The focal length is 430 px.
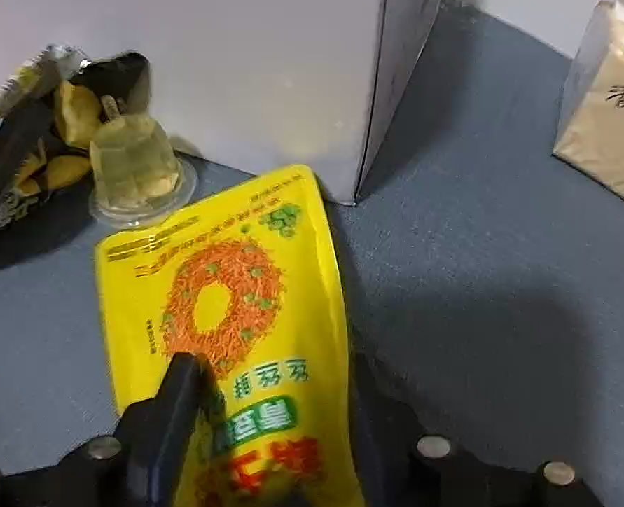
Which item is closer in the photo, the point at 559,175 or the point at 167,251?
the point at 167,251

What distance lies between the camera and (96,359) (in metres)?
0.131

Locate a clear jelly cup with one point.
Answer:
(133,171)

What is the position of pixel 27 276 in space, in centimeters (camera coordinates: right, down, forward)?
(-11.4, 0.9, 14.6)

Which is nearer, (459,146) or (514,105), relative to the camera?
(459,146)

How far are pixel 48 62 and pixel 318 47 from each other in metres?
0.101

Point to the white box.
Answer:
[168,17]

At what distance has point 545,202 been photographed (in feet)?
0.600

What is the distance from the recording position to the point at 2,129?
111mm

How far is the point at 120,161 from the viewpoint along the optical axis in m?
0.149

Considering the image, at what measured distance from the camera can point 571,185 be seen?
19.1 cm

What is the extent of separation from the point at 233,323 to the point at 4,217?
0.331 ft

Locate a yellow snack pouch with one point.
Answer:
[224, 276]

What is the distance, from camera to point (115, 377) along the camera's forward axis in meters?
0.125

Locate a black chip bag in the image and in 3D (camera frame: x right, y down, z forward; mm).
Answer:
(7,192), at (-105, -22, 121)

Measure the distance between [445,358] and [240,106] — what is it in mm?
115

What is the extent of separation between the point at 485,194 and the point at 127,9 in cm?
16.5

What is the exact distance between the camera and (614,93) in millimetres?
151

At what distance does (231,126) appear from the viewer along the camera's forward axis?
6.26 inches

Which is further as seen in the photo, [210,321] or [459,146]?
[459,146]

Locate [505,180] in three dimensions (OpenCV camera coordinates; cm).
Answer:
(9.3, -3.4, 18.8)
